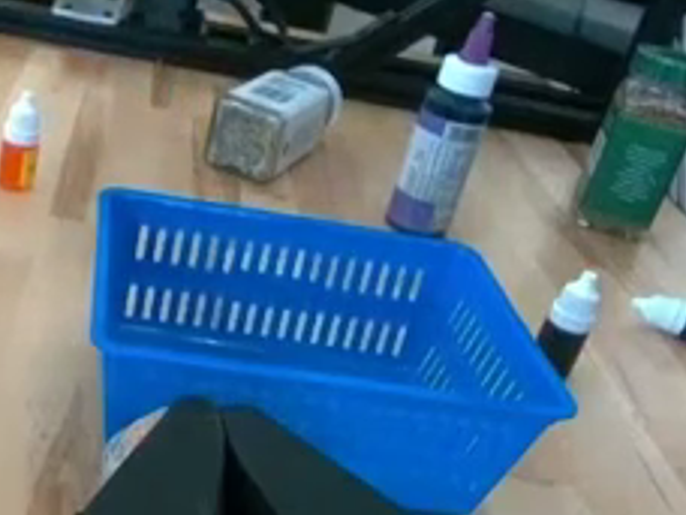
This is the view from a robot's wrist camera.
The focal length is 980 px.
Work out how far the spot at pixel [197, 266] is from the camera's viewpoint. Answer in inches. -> 17.2 in.
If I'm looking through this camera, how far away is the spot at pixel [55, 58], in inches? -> 28.1 in.
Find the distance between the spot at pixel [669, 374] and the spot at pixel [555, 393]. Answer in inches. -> 8.6 in.
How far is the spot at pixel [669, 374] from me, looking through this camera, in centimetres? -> 54.8 cm.
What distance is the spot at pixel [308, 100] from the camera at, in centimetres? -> 63.7 cm.
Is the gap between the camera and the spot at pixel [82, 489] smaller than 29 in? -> Yep.
